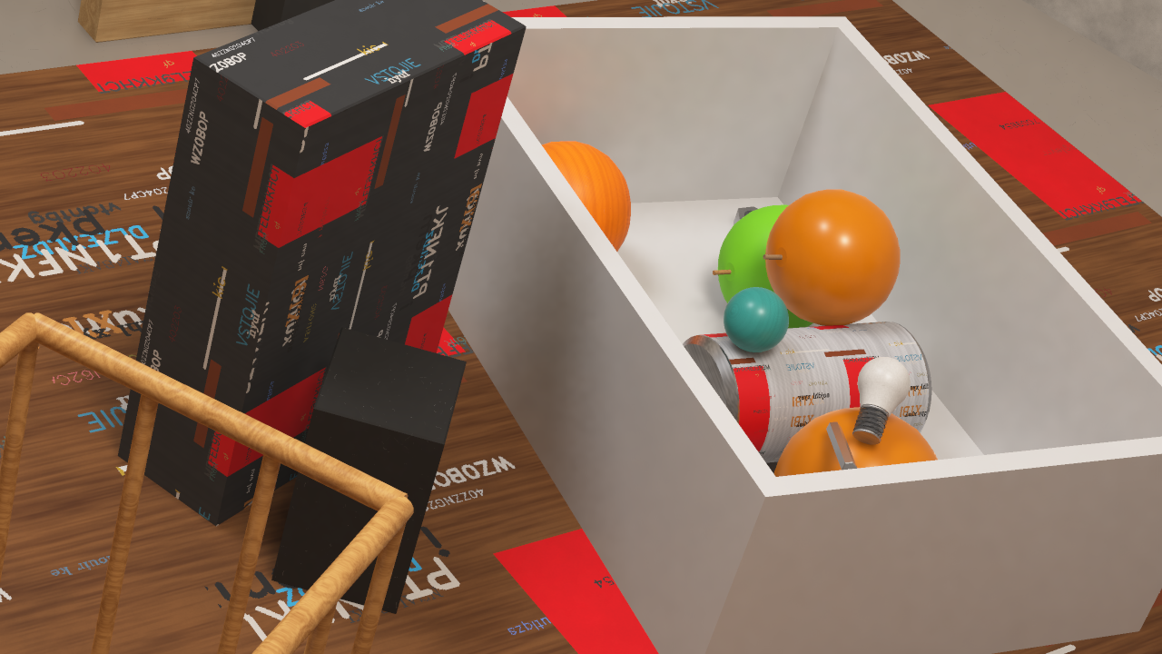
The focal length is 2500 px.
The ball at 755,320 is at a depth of 3.9 feet.
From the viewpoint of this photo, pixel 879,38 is 5.5 feet away.
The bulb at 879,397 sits 3.8 feet from the camera.
